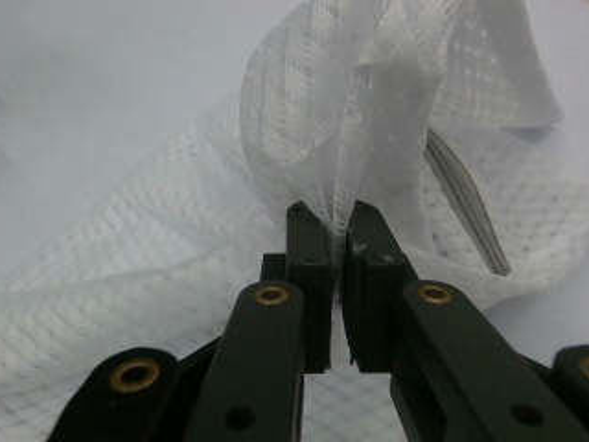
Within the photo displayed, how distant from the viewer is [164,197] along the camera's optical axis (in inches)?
7.80

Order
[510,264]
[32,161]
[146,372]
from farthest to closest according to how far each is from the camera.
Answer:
[32,161] > [510,264] > [146,372]

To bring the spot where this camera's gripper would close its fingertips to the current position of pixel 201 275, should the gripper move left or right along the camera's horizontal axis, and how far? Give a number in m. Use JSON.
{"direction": "left", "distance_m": 0.051}

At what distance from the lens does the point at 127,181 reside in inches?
8.29

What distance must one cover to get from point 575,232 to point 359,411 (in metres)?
0.11

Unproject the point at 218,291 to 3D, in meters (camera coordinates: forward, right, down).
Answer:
(0.167, -0.032, 0.029)

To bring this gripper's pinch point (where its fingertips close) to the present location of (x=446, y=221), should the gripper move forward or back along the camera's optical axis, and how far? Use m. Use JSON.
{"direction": "forward", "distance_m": 0.060}

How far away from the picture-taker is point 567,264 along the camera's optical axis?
155mm

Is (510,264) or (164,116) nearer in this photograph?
(510,264)

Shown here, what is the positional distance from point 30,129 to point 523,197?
285 millimetres

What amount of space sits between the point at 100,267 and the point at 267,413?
0.16 m

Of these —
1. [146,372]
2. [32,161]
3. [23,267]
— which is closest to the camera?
[146,372]

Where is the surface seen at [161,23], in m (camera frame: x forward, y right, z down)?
(0.310, -0.103, -0.153)

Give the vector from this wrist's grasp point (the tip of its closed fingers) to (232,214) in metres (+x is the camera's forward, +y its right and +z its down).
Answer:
(0.075, -0.041, -0.012)

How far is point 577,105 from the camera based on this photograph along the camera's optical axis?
0.683 feet

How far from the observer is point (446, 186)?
179 millimetres

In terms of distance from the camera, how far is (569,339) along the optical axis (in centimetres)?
14.3

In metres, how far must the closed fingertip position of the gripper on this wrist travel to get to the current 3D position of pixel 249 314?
0.05

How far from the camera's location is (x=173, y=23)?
0.31 meters

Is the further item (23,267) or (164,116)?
(164,116)

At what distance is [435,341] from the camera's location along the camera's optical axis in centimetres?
6.0

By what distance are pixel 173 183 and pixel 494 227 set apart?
152 millimetres

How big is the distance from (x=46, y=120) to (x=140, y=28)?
10.6cm

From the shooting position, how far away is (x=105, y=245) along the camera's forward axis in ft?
0.63

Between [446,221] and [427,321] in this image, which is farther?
[446,221]

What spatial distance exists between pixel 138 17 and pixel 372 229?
1.028 feet

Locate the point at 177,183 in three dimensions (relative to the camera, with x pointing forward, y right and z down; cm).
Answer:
(20.2, -5.8, -1.9)
